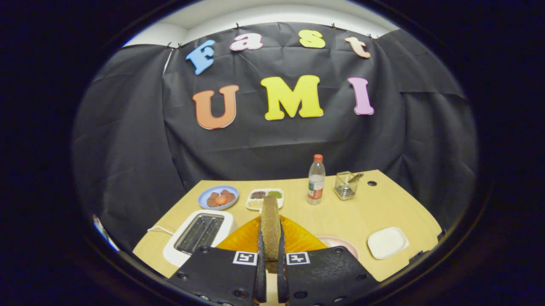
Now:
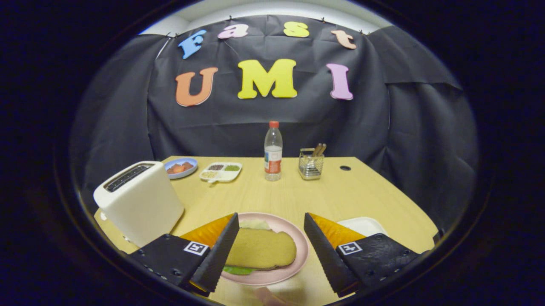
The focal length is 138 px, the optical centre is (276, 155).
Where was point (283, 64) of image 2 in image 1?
[307, 81]
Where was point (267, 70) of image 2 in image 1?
[292, 89]
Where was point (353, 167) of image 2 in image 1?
[378, 181]
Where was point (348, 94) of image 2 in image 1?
[370, 109]
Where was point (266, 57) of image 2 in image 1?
[288, 73]
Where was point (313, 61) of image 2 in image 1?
[334, 75]
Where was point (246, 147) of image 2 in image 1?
[279, 168]
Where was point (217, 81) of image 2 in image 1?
[240, 101]
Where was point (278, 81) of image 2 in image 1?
[304, 100]
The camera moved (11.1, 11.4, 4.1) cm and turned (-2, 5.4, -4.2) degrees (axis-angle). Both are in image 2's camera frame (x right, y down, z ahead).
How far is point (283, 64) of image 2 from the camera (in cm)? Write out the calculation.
In image 1: (307, 81)
Lens distortion: too large to triangulate
Depth: about 65.6 cm
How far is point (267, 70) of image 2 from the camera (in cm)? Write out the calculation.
In image 1: (292, 89)
Lens distortion: too large to triangulate
Depth: about 67.0 cm
